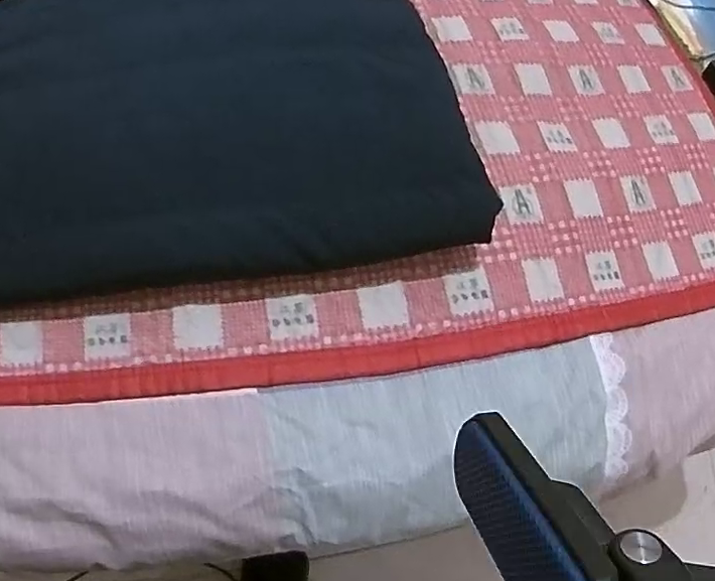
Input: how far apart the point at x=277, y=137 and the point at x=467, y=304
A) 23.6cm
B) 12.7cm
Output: A
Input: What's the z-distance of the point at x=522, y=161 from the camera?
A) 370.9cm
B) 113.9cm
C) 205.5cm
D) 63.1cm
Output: D
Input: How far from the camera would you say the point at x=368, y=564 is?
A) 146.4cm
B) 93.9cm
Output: B
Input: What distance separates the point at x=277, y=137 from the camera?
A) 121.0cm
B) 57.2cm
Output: B
